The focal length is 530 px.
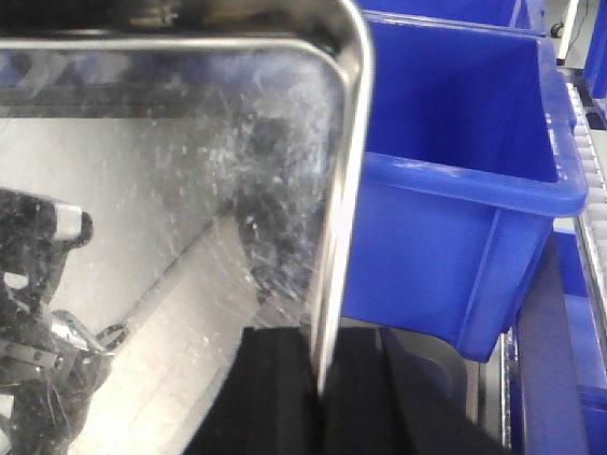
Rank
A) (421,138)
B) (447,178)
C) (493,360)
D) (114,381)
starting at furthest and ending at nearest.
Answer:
(421,138) > (493,360) > (447,178) > (114,381)

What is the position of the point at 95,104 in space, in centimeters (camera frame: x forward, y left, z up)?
(17.1, 6.6, 3.9)

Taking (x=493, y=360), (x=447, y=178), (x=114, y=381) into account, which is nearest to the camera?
(x=114, y=381)

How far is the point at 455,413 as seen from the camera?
0.082 metres

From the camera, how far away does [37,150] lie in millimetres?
173

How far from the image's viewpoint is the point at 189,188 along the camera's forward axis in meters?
0.154

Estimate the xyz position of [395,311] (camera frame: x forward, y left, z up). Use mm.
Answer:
(413, -71, -65)

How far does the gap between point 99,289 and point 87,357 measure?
19 mm

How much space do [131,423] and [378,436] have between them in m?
0.098

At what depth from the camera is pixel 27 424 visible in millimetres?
162

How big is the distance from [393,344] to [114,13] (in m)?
0.143

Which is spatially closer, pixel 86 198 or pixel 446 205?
pixel 86 198

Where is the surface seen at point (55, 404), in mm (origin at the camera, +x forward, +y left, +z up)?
(152, 70, -50)

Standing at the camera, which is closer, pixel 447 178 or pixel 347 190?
pixel 347 190

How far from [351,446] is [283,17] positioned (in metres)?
0.125

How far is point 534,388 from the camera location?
344 millimetres

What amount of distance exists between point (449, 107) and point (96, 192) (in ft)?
1.832

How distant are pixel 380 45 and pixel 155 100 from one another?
52.5cm

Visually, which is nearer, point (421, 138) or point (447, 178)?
point (447, 178)

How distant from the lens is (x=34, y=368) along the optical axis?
15.4cm

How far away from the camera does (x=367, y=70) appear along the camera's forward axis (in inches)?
5.61

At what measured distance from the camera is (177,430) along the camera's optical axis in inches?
6.16

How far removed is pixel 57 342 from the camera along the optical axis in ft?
0.510
